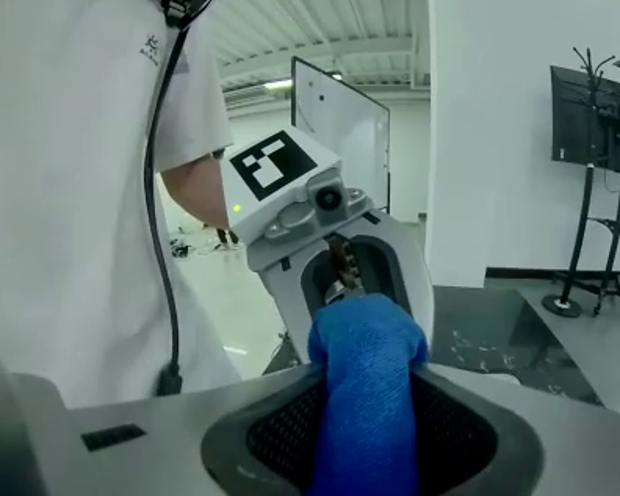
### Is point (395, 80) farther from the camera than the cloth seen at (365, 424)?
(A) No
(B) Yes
B

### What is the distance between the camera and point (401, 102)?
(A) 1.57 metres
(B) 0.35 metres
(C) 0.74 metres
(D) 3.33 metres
D

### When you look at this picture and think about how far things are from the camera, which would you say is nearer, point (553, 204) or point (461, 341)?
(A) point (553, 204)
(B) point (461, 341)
B

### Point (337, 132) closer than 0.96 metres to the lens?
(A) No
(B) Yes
A

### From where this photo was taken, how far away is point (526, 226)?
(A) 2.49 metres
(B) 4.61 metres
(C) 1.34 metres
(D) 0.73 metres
C

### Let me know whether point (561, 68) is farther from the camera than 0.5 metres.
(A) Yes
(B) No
A

